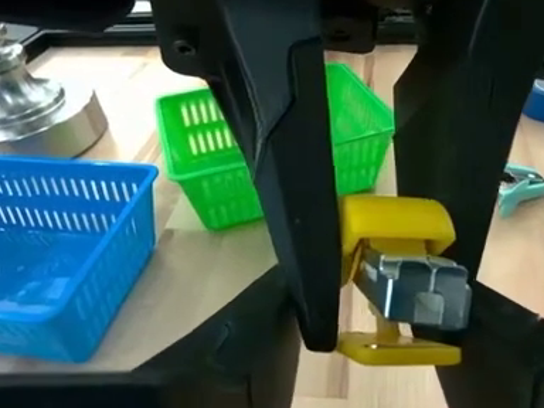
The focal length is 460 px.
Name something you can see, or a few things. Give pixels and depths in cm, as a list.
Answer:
- yellow staple remover [400, 279]: 6.9 cm

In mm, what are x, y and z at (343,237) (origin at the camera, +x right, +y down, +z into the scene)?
(12, 6, 77)

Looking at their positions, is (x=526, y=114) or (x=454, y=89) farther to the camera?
(x=526, y=114)

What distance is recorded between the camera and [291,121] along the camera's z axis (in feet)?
0.251

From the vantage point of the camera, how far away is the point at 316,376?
0.225 metres

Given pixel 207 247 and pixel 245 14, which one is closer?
pixel 245 14

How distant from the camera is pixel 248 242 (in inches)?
11.90

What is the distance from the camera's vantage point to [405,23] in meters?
0.519

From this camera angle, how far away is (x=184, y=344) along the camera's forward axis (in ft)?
0.222

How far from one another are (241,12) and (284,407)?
2.76 inches

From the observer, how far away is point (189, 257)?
0.981ft

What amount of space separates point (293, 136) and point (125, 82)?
1.598ft

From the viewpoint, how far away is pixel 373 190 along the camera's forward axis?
0.328 meters

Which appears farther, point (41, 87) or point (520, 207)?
point (41, 87)

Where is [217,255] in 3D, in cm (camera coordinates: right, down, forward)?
(-3.4, 3.3, 29.7)

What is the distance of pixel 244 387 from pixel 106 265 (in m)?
0.201

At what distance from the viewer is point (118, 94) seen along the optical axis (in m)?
0.498

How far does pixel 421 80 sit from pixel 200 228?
0.236 m
